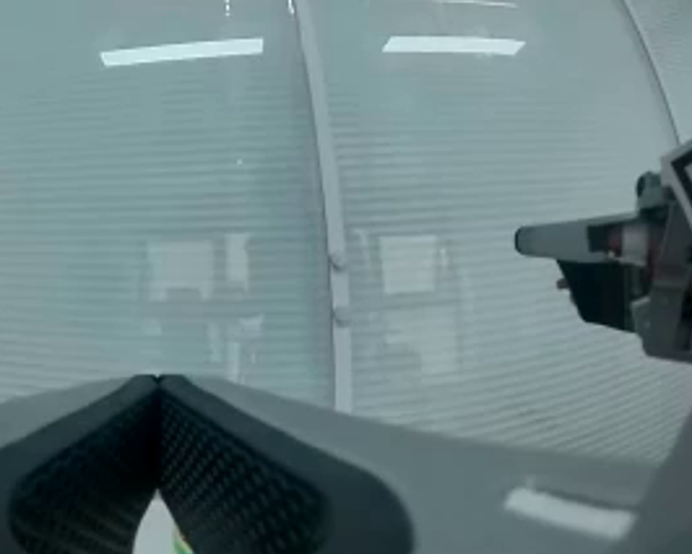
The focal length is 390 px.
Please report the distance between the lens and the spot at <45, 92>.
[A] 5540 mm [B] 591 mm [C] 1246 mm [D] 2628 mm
B
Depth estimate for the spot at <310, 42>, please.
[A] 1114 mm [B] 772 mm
B
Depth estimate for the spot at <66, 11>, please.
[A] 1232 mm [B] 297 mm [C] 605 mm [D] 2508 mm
C
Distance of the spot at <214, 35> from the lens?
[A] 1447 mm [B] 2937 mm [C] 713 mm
C
